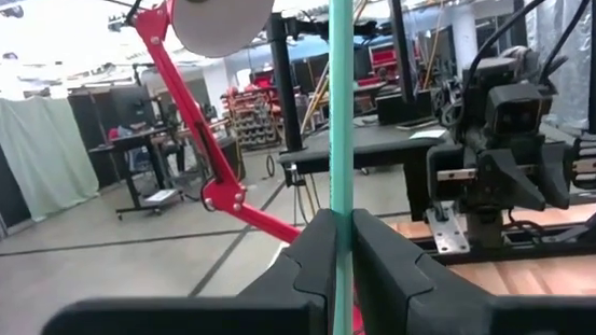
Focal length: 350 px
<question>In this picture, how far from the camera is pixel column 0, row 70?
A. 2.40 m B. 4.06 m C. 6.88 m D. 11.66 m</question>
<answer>B.</answer>
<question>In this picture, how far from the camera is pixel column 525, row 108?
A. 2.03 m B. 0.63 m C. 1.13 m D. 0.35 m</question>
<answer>D.</answer>
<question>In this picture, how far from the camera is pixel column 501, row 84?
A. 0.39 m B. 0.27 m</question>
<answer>A.</answer>
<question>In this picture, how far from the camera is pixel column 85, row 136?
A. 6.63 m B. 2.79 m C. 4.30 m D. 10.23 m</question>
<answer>C.</answer>
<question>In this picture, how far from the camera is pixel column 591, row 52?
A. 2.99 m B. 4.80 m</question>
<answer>A.</answer>
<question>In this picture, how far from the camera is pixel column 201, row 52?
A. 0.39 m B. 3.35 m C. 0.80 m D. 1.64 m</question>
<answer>A.</answer>
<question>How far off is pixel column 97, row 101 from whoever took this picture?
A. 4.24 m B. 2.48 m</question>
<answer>A.</answer>
